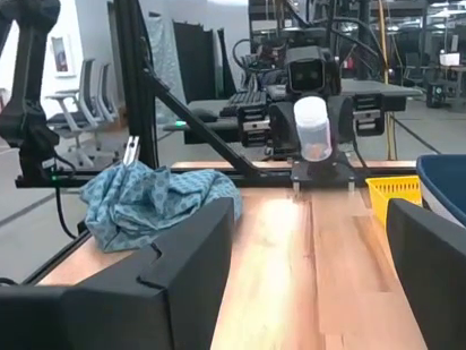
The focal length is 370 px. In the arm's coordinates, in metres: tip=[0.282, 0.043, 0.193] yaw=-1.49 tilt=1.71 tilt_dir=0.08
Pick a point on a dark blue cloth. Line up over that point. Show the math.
Dark blue cloth: at (140, 198)
Where the gripper would land: below the picture
Offset right in the picture ≈ -0.209 m
Offset up in the picture ≈ 0.371 m
Picture right, in the arm's axes = (cos(yaw), sin(yaw)) = (cos(-1.49), sin(-1.49)) = (0.081, -0.997)
Picture up, in the arm's axes = (-sin(yaw), cos(yaw)) = (0.997, 0.081)
Move = offset right × picture right + offset up × picture up = -0.209 × (0.081, -0.997) + 0.371 × (0.997, 0.081) = (0.353, 0.238) m
Target = tip + move = (0.282, 0.043) + (0.353, 0.238) = (0.635, 0.281) m
Distance to move = √(0.353² + 0.238²) = 0.426 m
Lined up before the move (within 0.02 m)? 0.426 ≥ 0.02, so no
